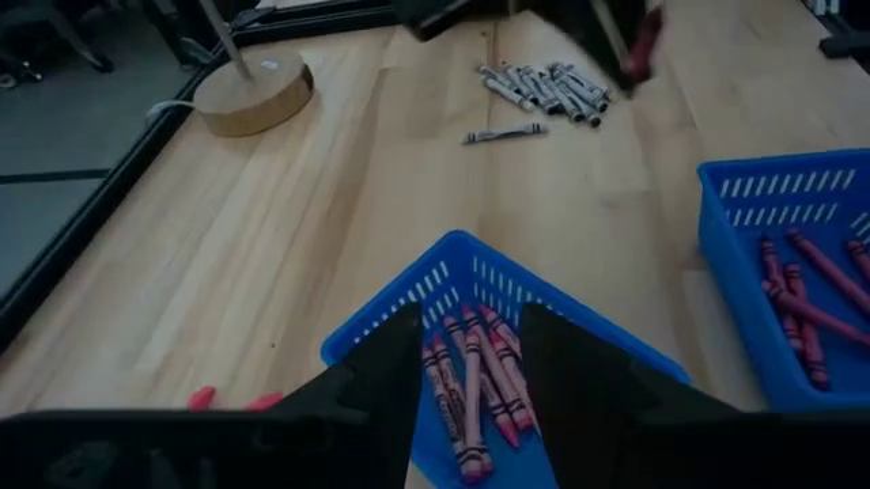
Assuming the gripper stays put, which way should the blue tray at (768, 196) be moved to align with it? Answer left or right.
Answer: left
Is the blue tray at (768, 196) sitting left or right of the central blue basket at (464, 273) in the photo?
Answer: right
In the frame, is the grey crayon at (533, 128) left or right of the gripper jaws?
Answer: right
